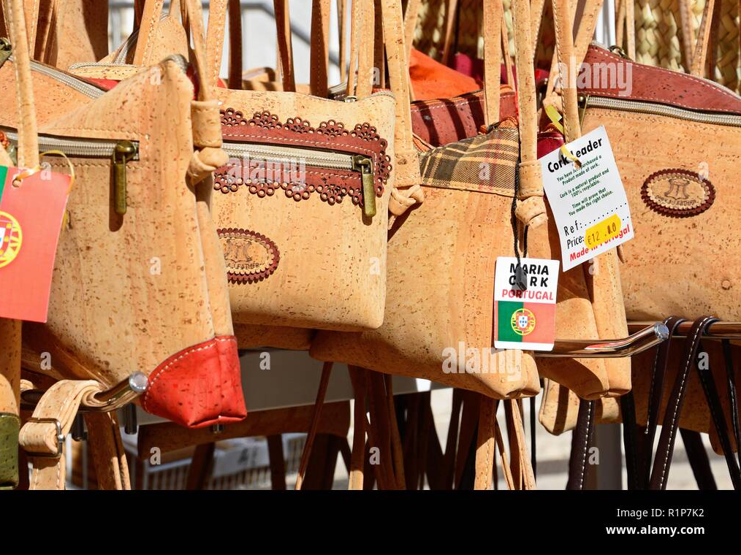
From the price tag at x=587, y=198, how far is the portuguese flag tag at x=4, y=241?
A. 73.9cm
B. 44.5cm
-> B.
The price tag at x=587, y=198: less than 80cm from camera?
A. No
B. Yes
-> A.
How much distance separates the camera from the leather strap at x=675, y=407?
A. 126.7cm
B. 249.4cm
C. 64.3cm
D. 491.2cm
-> A.
Find the depth of the spot at pixel x=166, y=200.
A. 95.8cm
B. 46.7cm
-> A.
